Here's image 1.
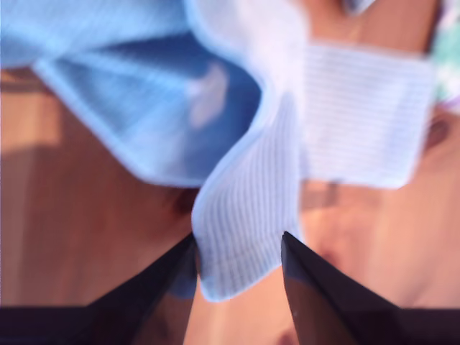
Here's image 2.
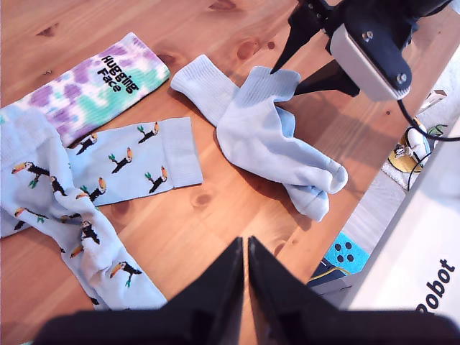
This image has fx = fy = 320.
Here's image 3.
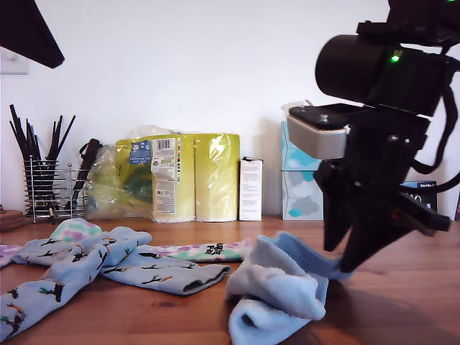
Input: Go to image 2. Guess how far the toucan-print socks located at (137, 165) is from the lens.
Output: 33.6 cm
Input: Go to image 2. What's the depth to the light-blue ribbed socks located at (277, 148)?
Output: 35.9 cm
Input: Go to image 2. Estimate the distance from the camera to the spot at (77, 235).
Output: 29.0 cm
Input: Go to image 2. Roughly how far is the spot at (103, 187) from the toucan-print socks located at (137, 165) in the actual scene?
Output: 3.9 cm
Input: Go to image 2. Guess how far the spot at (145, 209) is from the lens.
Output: 32.9 cm
